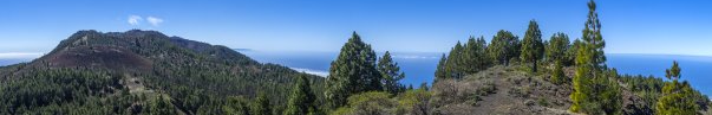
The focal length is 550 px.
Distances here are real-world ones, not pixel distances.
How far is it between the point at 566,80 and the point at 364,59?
2138 centimetres

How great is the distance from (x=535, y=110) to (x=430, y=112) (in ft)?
21.7

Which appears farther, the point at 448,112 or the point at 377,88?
the point at 377,88

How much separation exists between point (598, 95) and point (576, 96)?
130 inches

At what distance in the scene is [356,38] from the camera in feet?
180

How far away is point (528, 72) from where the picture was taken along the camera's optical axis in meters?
61.3

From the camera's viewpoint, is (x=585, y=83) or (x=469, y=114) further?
(x=585, y=83)

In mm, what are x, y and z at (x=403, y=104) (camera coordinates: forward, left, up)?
(35416, -3047, -3078)

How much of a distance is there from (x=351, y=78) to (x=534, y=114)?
24.9 meters

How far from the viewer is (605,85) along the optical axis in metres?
43.7

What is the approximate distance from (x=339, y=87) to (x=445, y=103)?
18.4 m

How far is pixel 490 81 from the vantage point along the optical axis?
51.5m

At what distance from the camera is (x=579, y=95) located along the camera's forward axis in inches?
1585

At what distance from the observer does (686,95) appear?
3658 centimetres

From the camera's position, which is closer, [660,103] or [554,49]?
[660,103]

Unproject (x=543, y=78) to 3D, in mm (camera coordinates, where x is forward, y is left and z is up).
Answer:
(58260, -19805, -2281)

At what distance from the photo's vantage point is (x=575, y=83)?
4144 cm

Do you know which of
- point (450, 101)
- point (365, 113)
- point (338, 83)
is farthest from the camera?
point (338, 83)

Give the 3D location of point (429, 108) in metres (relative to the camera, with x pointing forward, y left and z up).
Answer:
(36.96, -4.93, -3.45)

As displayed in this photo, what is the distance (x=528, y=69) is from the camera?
215 feet

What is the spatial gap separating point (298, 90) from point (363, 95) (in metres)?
28.2

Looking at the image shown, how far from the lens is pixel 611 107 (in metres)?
43.8

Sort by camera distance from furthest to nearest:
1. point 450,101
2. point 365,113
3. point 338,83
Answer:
point 338,83, point 450,101, point 365,113
